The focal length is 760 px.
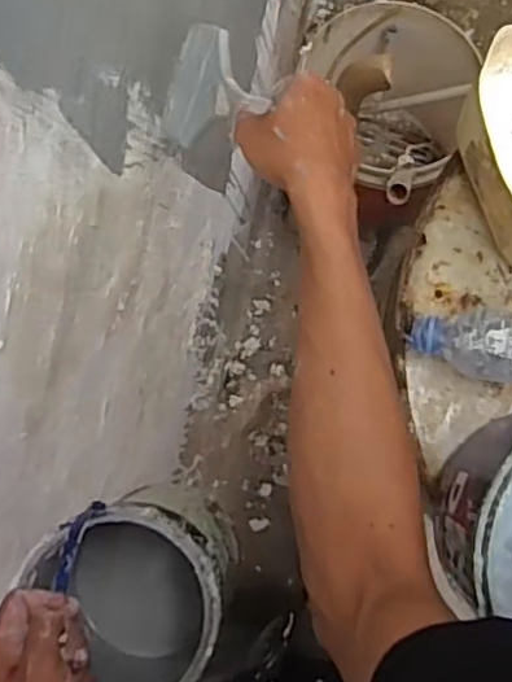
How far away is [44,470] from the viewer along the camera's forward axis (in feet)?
2.294

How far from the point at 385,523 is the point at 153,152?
505 millimetres

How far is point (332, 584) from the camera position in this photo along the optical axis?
0.414 meters

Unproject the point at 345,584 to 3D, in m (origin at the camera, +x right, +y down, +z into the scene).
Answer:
(0.049, 0.126, 0.411)

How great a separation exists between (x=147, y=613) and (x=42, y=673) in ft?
0.910

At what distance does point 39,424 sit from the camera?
658 millimetres

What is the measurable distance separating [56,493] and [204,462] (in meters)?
0.711

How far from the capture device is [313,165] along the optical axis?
460 mm

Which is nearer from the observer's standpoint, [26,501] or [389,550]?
[389,550]

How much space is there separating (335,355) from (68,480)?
394 mm

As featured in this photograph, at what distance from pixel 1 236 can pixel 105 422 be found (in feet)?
1.125

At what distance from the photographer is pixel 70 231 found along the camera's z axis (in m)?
0.623

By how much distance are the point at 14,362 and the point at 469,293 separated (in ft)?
1.186

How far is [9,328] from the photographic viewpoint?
0.562 meters

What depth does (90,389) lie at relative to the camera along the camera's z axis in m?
0.757

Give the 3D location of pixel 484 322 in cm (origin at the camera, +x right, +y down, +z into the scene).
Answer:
(17.7, -1.5, 56.9)

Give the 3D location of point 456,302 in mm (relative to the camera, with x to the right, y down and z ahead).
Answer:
(172, -33, 625)

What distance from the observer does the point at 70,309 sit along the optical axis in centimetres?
65.8

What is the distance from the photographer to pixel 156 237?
0.850 m
